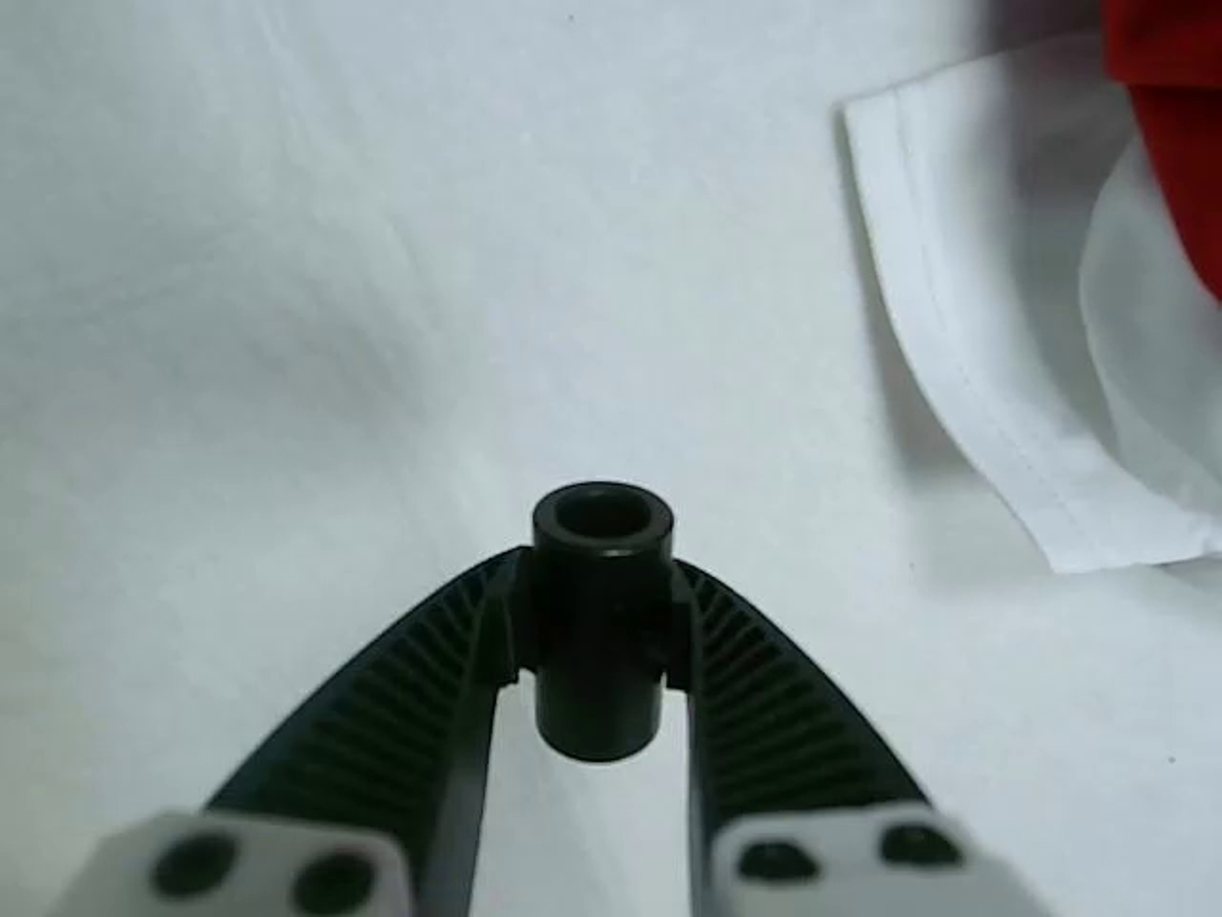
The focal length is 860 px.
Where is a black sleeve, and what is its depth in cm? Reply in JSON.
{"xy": [602, 652], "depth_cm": 12.8}
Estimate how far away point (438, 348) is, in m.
0.20
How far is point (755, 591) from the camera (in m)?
0.21
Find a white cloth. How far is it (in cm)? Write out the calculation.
Position in the image: (1012, 344)
Opposite edges: (967, 62), (1145, 565)
Span in pixels = √((1145 - 967)² + (565 - 62)²) = 534 px
Physical span ≈ 11.4 cm
Distance from the camera = focal length · physical span / span in pixels = 860 · 11.4 / 534 = 18.4 cm
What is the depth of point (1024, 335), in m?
0.18
